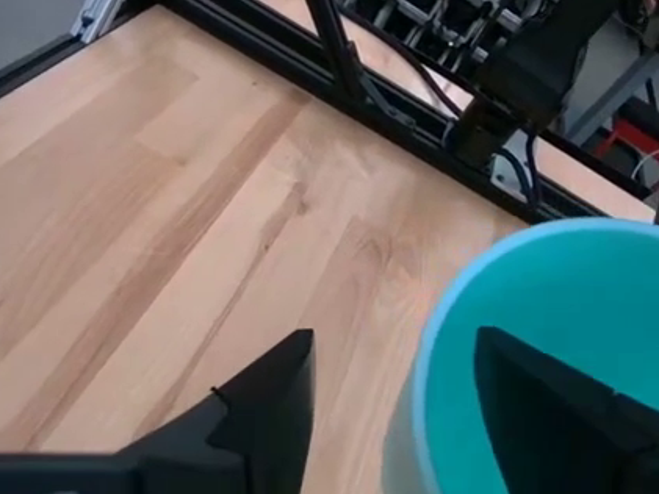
i need the depth for the spot at column 520, row 58
A) 31 centimetres B) 63 centimetres C) 22 centimetres D) 44 centimetres
Answer: D
Which is the far one, the spot at column 251, row 254 or the spot at column 424, row 185?
A) the spot at column 424, row 185 B) the spot at column 251, row 254
Answer: A
Any idea how far the spot at column 187, row 386 is from the spot at column 595, row 55?
A) 81 centimetres B) 40 centimetres C) 164 centimetres D) 331 centimetres
Answer: D
Tell me the distance between the camera and the spot at column 187, row 386.
A) 32 centimetres B) 56 centimetres
Answer: A
Compute the depth of the spot at column 529, row 77 in camera coordinates.
A) 23 centimetres B) 45 centimetres
Answer: B
